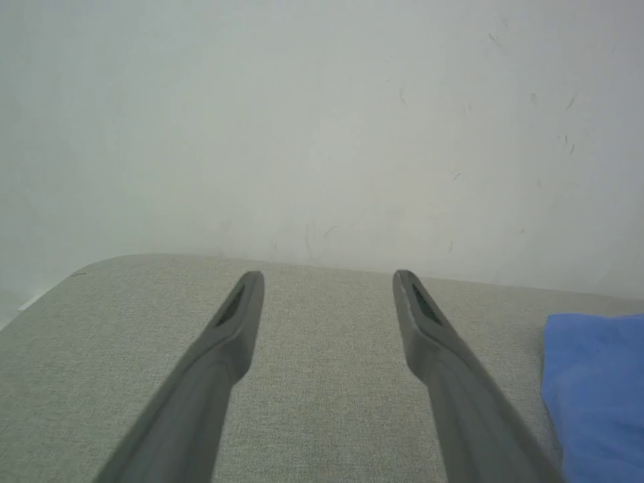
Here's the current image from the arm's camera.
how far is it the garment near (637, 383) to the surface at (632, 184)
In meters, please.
0.504 m
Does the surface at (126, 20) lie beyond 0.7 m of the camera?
No
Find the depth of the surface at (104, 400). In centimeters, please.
24.6 cm
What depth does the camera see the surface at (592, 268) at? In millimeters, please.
623 mm
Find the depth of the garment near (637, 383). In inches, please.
8.5 in
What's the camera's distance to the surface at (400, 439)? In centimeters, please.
22.5 cm
